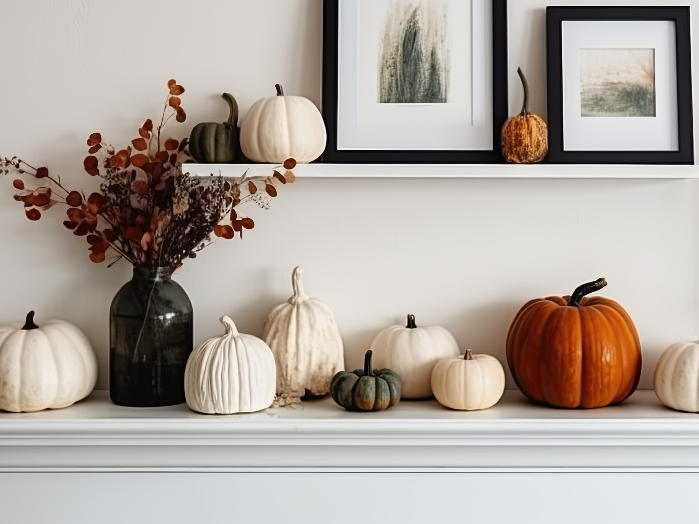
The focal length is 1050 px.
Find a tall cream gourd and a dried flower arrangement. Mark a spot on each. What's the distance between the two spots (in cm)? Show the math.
Tall cream gourd: at (303, 345), depth ≈ 155.6 cm
Dried flower arrangement: at (143, 194), depth ≈ 158.1 cm
Gap in the image plane ≈ 33.2 cm
Depth gap = 158.1 - 155.6 = 2.5 cm
Distance = √(gap in the image plane² + depth gap²) = √(33.2² + 2.5²) = 33.3 cm
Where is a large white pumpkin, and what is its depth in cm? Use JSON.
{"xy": [30, 367], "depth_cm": 148.2}
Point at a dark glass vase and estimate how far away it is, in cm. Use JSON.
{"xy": [149, 339], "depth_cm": 153.3}
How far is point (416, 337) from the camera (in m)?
1.559
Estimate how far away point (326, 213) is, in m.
1.644
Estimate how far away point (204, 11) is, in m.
1.647
